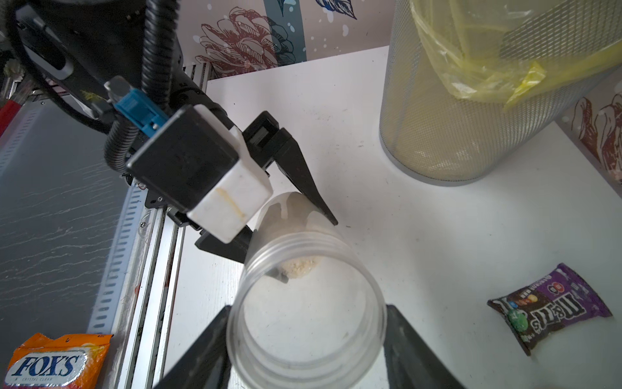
the purple candy packet near (x=548, y=307) lateral offset from jaws ... right 11.3 inches
the yellow bag near (x=478, y=79) left/right from fingers ... right 6.0 inches
Wrist camera up/down from the gripper's centerline toward the yellow bag near (x=478, y=79) ... up
